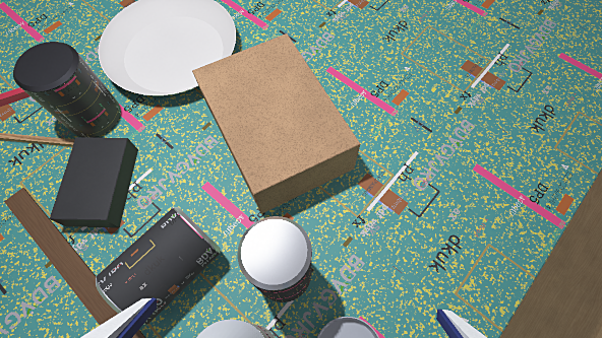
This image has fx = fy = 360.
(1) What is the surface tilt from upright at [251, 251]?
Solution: Approximately 90°
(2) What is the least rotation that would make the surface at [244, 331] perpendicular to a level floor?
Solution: Approximately 27°
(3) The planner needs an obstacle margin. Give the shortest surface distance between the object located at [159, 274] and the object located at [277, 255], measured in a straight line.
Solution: Approximately 39 mm
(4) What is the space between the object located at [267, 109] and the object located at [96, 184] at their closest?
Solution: Approximately 111 mm
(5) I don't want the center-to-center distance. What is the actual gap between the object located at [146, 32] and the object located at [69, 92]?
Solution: Approximately 13 mm
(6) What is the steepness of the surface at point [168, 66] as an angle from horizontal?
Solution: Approximately 0°
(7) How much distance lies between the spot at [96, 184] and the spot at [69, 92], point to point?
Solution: Approximately 111 mm
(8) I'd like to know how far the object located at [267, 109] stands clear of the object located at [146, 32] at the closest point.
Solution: Approximately 9 mm
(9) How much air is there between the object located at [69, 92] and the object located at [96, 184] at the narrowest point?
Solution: Approximately 15 mm
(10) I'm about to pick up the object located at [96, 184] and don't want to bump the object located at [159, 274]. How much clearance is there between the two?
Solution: Approximately 53 mm
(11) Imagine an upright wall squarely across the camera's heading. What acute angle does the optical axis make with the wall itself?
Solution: Approximately 26°
